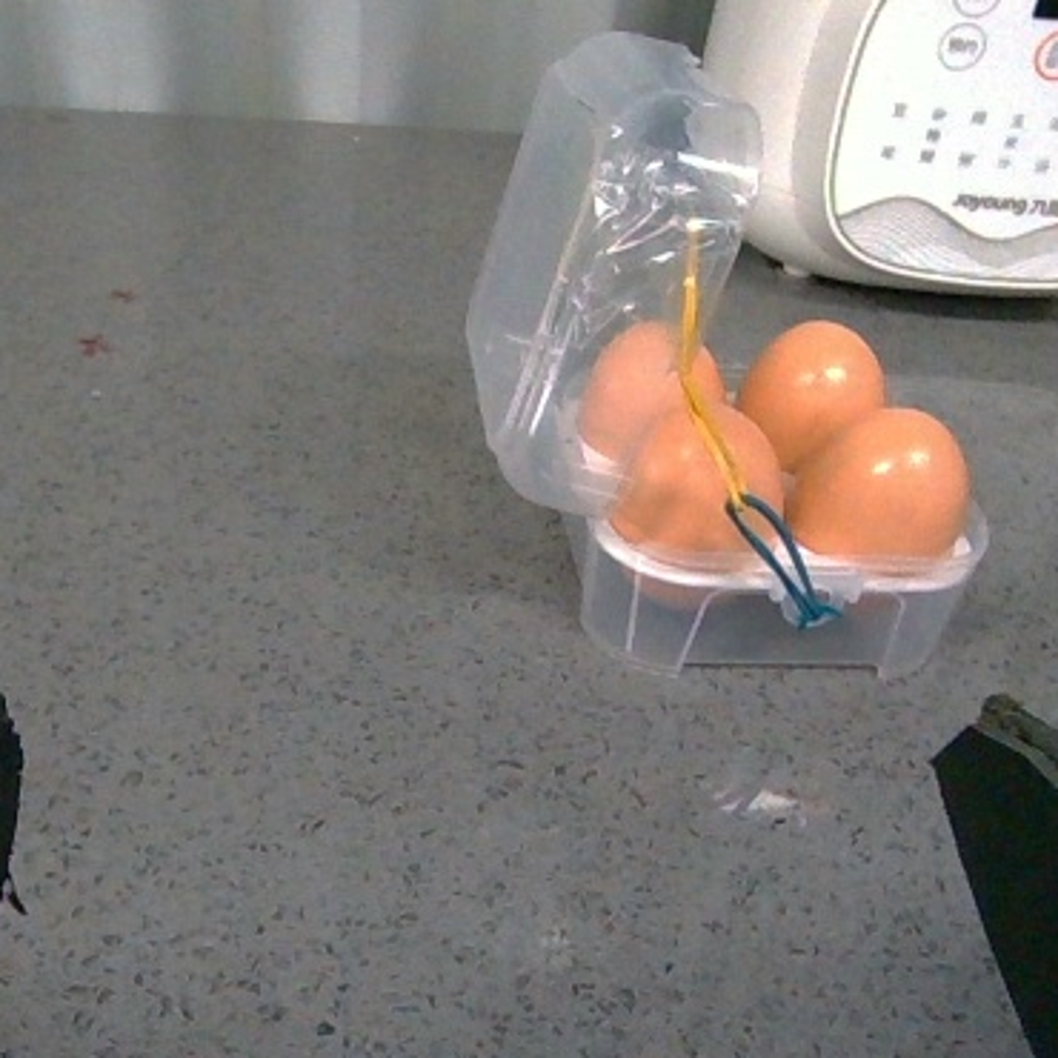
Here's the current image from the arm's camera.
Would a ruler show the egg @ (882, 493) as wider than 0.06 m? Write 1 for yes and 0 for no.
0
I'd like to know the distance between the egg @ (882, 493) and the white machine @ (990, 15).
0.261 m
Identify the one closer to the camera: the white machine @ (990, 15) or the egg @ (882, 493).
The egg
